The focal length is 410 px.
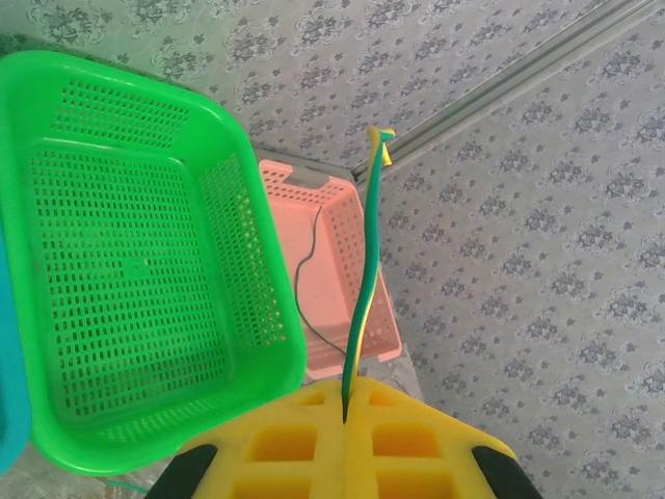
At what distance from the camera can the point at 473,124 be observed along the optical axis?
77.2cm

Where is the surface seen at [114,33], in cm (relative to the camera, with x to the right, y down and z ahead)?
(-23.3, -22.7, 42.2)

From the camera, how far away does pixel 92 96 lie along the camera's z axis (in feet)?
1.374

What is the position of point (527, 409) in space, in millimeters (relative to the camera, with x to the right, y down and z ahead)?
(332, 278, 707)

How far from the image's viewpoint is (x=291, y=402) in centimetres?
7.8

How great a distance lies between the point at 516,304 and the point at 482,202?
19.5 centimetres

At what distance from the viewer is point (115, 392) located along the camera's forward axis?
0.394 m

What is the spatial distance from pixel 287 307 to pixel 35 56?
338 millimetres

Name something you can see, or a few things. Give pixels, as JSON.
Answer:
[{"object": "thin black wire", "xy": [297, 291]}, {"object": "yellow-green cable", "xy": [364, 282]}]

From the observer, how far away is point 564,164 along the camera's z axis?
67.2cm

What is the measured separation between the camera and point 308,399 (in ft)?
0.264

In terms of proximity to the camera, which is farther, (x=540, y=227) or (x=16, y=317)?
(x=540, y=227)

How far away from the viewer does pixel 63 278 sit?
0.402 metres

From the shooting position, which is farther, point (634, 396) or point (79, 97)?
point (634, 396)

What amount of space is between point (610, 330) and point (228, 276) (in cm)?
58.3

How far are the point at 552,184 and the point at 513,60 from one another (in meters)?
0.219

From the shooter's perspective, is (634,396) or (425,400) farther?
(425,400)

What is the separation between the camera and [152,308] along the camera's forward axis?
17.65 inches
